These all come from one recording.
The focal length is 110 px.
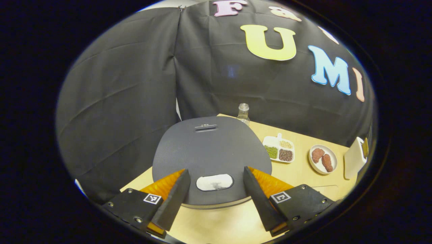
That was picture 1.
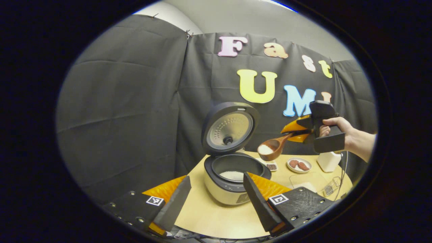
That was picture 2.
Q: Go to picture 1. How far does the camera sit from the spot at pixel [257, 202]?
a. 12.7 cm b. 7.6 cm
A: b.
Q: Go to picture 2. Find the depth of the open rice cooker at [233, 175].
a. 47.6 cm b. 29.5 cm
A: a.
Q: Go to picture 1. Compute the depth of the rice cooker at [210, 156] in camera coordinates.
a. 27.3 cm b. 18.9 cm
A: b.
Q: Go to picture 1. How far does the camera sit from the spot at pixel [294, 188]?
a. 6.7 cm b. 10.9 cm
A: a.
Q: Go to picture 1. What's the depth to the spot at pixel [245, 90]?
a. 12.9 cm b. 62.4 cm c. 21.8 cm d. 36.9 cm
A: b.
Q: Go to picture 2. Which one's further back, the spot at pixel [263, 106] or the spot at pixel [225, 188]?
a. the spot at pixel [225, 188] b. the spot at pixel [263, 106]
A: b.
